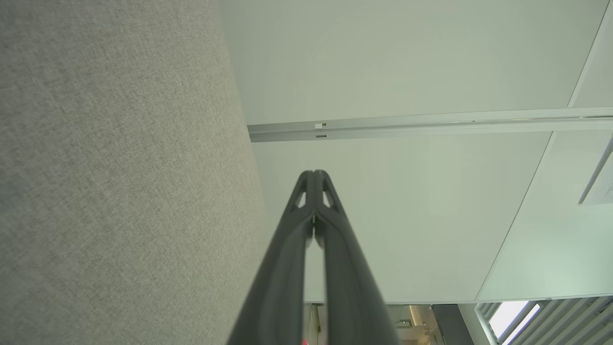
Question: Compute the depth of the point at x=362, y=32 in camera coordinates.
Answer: 59.5 cm

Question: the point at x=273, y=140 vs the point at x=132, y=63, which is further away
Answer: the point at x=273, y=140

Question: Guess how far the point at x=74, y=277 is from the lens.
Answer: 12.3 cm

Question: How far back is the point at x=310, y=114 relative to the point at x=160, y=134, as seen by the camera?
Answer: 52.6 cm

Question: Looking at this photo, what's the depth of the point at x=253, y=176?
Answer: 43.6 cm

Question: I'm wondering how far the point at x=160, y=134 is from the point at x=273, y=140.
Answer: 58.8 cm

